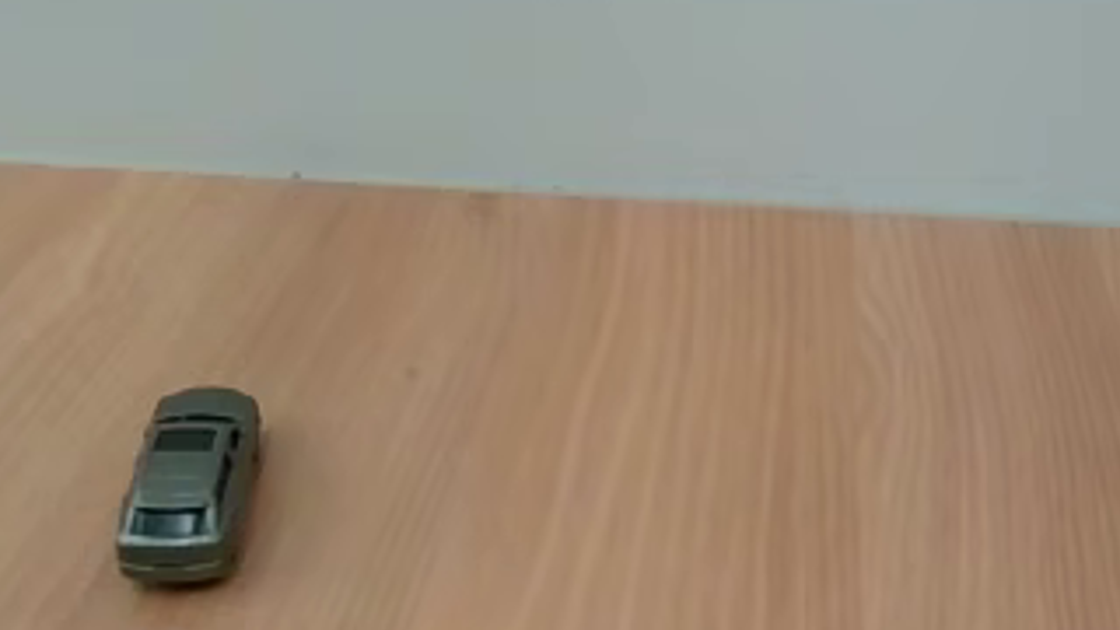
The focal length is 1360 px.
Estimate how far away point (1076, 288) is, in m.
0.450
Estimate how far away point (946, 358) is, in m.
0.413
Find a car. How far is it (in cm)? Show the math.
Pixel: (183, 519)
Endpoints: (135, 475), (248, 498)
Size in pixels = sqrt((248 - 135)**2 + (498 - 475)**2) = 115 px
True size ~ 2.6 cm
Distance from the camera = focal length * true size / size in pixels = 1360 * 2.6 / 115 = 30.7 cm
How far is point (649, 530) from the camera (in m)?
0.342
